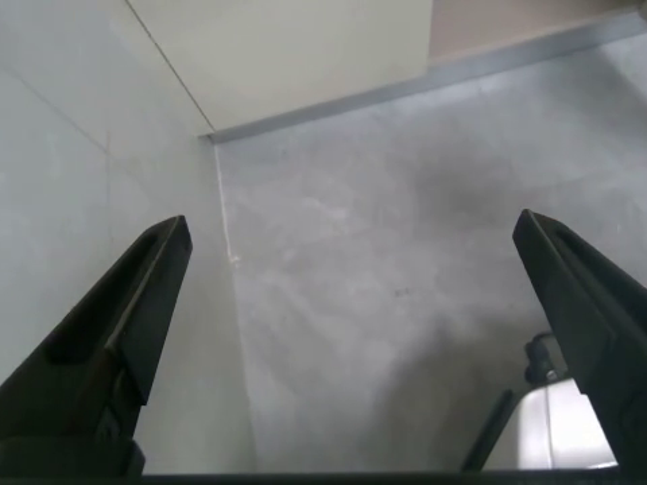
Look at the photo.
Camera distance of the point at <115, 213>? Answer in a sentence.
The distance from the camera to the point at <115, 213> is 477 millimeters.

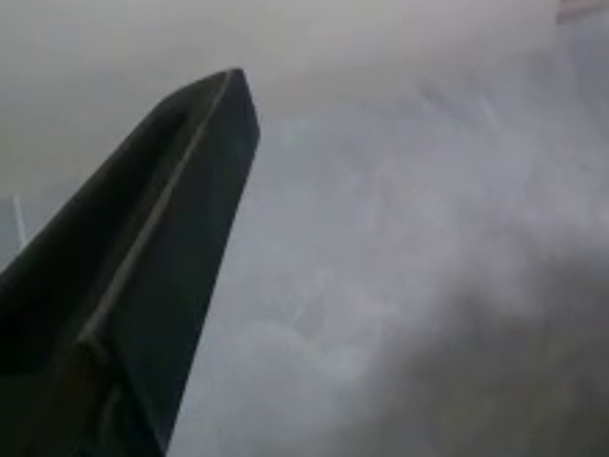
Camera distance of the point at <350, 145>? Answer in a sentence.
The distance from the camera to the point at <350, 145> is 739 millimeters.

